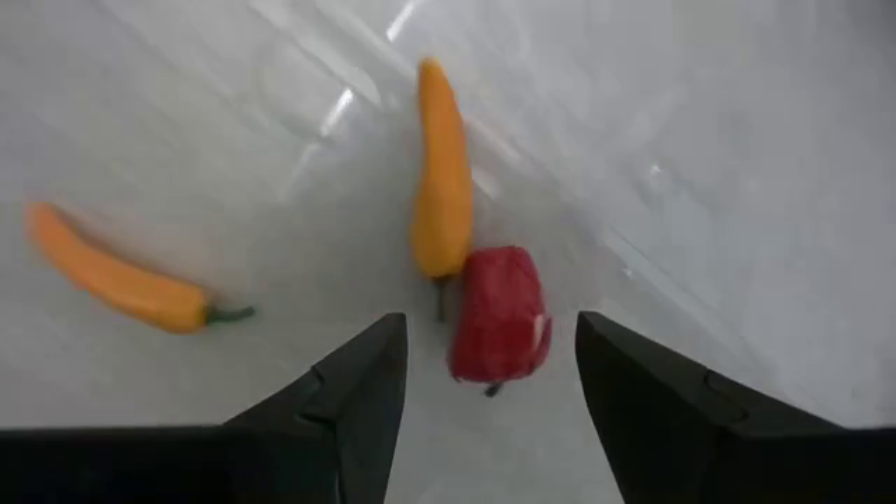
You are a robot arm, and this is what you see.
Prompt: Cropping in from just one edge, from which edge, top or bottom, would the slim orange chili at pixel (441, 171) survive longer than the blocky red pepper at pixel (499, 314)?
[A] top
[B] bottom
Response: B

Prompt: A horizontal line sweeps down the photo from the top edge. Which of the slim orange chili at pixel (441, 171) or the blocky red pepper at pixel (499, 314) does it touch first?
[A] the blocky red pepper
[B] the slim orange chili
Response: B

